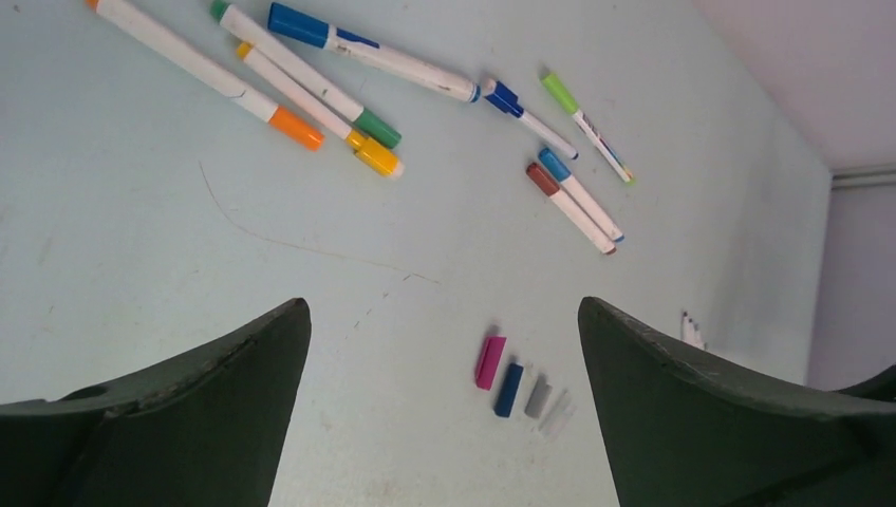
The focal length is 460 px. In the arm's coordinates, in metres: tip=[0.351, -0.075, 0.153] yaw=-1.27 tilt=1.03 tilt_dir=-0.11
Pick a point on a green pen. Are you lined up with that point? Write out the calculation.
Green pen: pixel (552, 81)
Where the gripper would land, going straight down: (311, 288)
Error right in the picture ~ 0.193 m
Error up in the picture ~ 0.163 m
Picture right, in the arm's axes = (cos(yaw), sin(yaw)) = (cos(-1.27), sin(-1.27)) = (0.296, -0.955)
Picture up, in the arm's axes = (-sin(yaw), cos(yaw)) = (0.955, 0.296)
Move = error right * picture right + error up * picture up = 0.193 * (0.296, -0.955) + 0.163 * (0.955, 0.296) = (0.213, -0.136) m
Goal = tip + move = (0.351, -0.075) + (0.213, -0.136) = (0.564, -0.211) m
Length of the move = sqrt(0.213**2 + (-0.136)**2) = 0.253 m
Lined up (within 0.02 m)? 0.253 >= 0.02, so no
